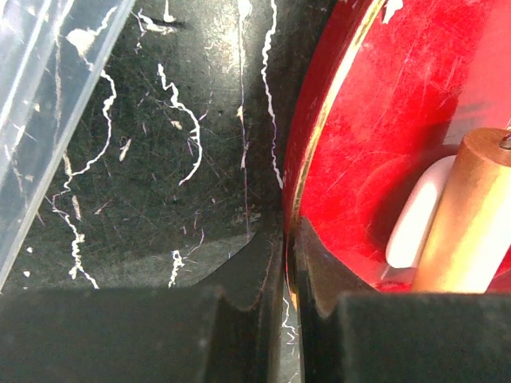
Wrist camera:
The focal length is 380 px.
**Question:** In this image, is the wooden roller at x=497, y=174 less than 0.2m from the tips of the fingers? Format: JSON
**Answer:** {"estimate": true}

